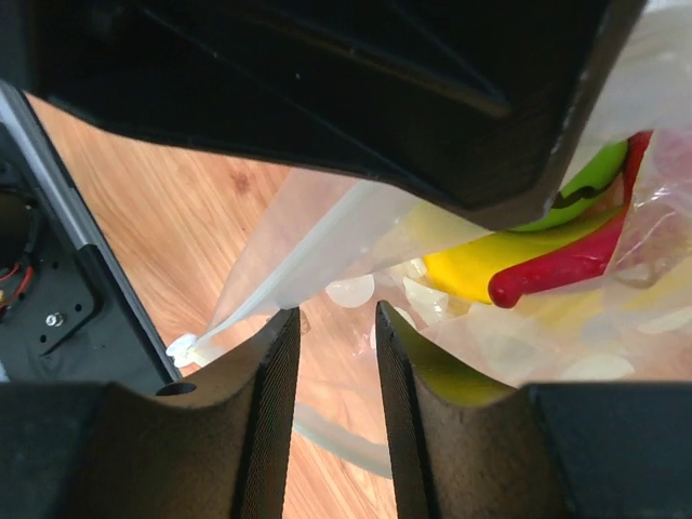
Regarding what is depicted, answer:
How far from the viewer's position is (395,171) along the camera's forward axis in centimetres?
6.8

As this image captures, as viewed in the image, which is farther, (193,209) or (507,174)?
(193,209)

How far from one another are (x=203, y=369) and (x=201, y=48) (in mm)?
64

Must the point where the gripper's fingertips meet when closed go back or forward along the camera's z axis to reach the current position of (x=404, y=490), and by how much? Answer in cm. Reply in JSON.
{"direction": "back", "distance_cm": 6.2}

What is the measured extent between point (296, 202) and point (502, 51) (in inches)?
9.32

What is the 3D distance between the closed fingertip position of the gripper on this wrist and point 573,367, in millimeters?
113

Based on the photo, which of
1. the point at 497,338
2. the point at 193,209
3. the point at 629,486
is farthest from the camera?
the point at 193,209

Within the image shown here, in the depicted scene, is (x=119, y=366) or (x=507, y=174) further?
(x=119, y=366)

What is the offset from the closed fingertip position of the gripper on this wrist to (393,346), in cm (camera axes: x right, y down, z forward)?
(1.4, 0.2, -4.4)

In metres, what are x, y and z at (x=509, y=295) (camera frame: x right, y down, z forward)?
(0.062, 0.014, 0.155)

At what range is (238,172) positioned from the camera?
11.67 inches

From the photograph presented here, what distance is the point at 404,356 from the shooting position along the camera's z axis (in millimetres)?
95

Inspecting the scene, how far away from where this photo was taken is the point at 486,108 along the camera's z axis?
48mm

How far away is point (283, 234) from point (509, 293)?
0.16m

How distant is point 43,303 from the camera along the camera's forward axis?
1.058ft

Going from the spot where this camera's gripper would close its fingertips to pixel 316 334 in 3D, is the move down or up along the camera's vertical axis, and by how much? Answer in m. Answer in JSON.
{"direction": "down", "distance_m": 0.030}

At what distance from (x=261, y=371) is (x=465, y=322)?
13.8cm

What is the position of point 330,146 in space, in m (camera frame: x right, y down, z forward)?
(-0.002, -0.017, 0.063)

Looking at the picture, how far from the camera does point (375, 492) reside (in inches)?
10.08

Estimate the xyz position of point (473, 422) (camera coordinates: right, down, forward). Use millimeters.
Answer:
(14, 17, 43)

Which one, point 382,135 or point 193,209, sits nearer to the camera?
point 382,135

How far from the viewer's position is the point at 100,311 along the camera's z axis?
1.037 ft

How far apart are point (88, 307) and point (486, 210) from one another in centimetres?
32.3

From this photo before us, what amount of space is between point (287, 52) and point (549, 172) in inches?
1.58

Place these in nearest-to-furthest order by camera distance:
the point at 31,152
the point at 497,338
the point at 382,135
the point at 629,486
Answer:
the point at 629,486
the point at 382,135
the point at 497,338
the point at 31,152

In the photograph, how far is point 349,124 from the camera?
6.0 centimetres

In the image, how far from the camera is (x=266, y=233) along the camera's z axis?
0.28m
